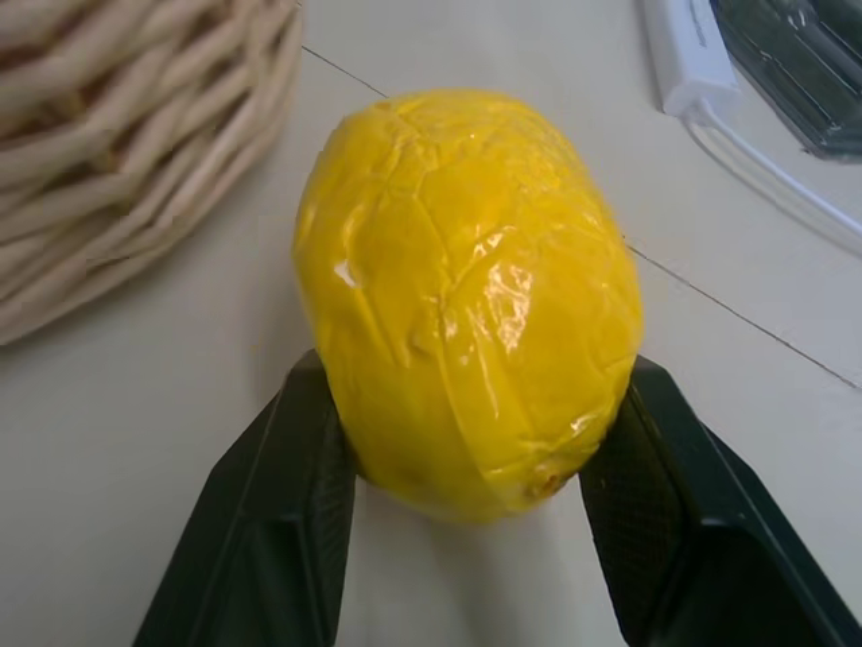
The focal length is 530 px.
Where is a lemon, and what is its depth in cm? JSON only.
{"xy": [465, 268], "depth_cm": 6.3}
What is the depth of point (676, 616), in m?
0.063
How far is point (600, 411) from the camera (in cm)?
6.9
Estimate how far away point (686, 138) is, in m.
0.219
